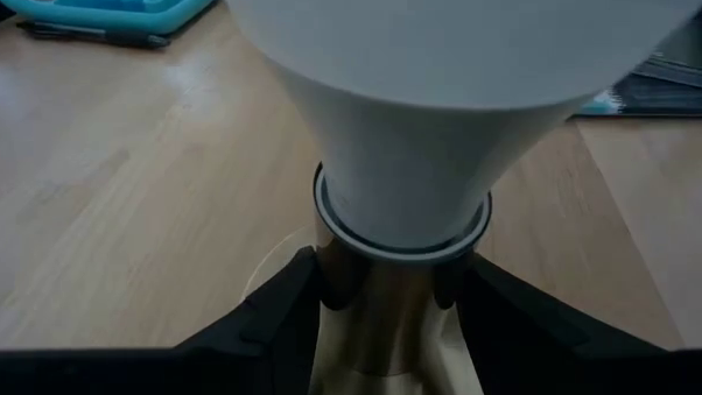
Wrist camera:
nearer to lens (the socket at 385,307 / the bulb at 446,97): bulb
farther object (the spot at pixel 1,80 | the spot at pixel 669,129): spot at pixel 1,80
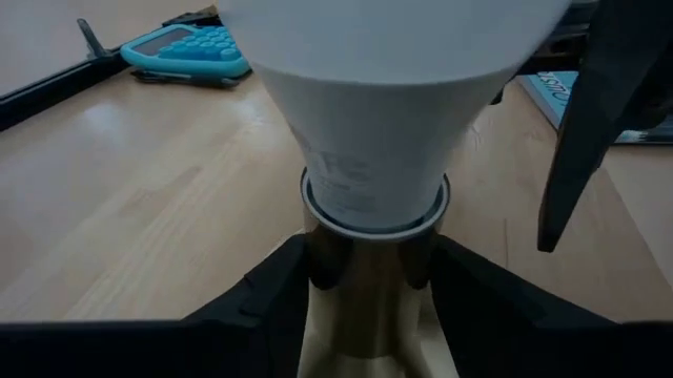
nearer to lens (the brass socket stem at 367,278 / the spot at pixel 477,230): brass socket stem at 367,278
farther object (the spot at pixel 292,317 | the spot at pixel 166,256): spot at pixel 166,256
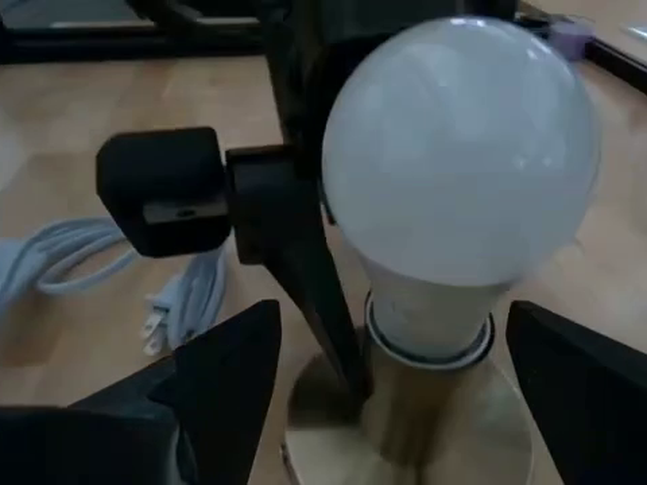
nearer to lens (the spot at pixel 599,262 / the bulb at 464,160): bulb at 464,160
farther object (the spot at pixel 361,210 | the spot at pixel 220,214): spot at pixel 220,214
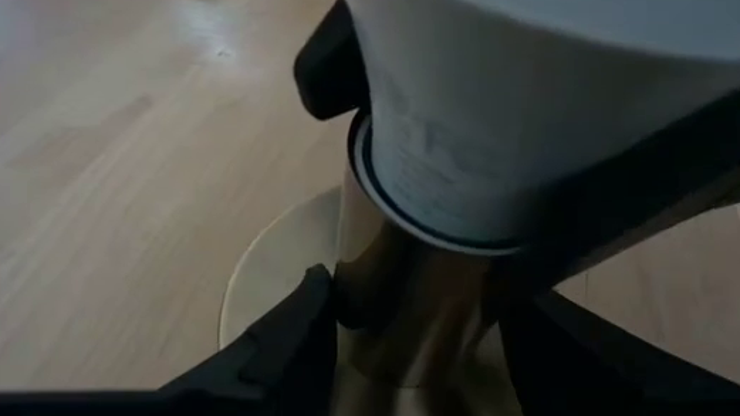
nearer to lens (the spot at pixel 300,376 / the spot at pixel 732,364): spot at pixel 300,376
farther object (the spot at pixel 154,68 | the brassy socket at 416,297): spot at pixel 154,68
